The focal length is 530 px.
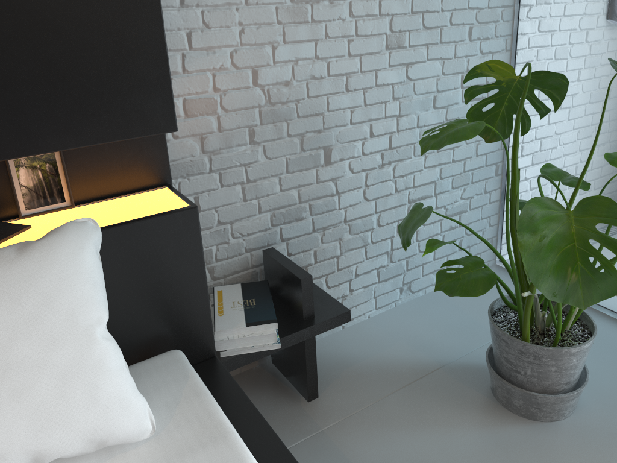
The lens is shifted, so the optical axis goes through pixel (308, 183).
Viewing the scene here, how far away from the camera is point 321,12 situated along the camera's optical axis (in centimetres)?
169

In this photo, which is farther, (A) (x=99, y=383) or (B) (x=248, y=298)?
(B) (x=248, y=298)

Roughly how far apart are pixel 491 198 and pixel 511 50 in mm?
650

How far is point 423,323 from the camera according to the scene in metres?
2.12

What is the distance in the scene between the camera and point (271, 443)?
115 centimetres

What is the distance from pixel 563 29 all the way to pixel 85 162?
176 centimetres

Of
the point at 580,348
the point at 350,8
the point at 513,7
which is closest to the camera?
the point at 580,348

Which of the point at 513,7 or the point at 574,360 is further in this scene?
the point at 513,7

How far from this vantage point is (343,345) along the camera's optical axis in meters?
2.00

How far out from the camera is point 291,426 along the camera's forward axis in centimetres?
163

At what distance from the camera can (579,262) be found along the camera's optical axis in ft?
3.44

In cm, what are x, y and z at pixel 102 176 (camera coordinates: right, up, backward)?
(-53, 2, -138)

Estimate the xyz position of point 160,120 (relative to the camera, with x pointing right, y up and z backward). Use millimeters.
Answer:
(-365, 156, -1312)

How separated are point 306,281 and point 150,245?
1.71ft

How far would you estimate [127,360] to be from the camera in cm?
131

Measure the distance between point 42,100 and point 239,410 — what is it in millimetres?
829

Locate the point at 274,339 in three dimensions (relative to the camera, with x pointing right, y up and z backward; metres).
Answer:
(-0.10, -0.44, -1.51)

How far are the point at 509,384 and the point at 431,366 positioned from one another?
319 millimetres

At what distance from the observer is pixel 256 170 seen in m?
1.71

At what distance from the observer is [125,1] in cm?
120

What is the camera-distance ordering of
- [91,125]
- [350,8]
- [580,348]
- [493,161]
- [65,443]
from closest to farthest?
[65,443] → [91,125] → [580,348] → [350,8] → [493,161]

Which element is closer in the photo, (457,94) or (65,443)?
(65,443)

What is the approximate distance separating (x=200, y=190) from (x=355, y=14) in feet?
2.53
